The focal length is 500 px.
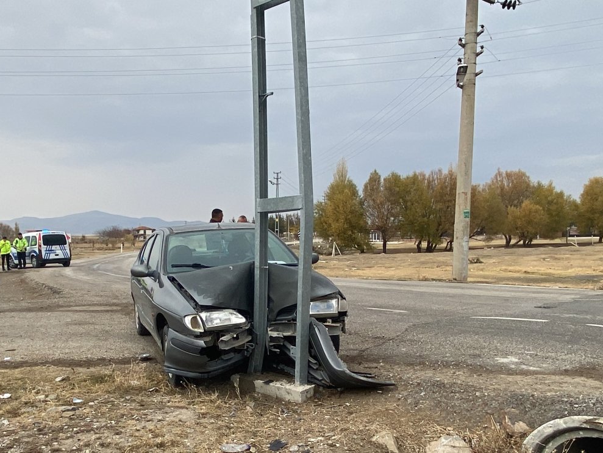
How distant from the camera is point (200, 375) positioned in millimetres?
4458

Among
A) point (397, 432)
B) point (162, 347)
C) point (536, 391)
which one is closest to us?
point (397, 432)

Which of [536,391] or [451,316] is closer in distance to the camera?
[536,391]

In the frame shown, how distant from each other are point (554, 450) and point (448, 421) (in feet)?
2.62

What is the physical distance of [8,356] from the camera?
6.22m

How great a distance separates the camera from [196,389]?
183 inches

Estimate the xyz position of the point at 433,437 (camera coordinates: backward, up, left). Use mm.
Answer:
(-3429, -1443, -902)

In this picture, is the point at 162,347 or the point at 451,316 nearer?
the point at 162,347

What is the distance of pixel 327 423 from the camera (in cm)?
375

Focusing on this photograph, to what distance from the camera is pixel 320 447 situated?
3317 mm

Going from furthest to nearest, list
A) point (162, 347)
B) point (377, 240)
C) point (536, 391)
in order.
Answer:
point (377, 240), point (162, 347), point (536, 391)

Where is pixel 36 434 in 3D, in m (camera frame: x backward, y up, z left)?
(-3.51, -1.46, 1.87)

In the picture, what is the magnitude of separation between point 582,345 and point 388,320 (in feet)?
9.81

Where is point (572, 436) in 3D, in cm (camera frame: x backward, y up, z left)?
(-303, -127, -164)

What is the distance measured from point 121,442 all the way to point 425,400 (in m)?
2.40

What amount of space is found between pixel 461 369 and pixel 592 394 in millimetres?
1255

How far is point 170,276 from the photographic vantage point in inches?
209

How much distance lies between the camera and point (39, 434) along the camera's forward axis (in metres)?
3.51

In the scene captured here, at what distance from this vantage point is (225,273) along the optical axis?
490 cm

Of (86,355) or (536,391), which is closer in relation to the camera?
(536,391)

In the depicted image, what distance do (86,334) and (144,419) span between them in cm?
435

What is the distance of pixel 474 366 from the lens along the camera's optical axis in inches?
207

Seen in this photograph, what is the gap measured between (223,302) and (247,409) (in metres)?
0.98
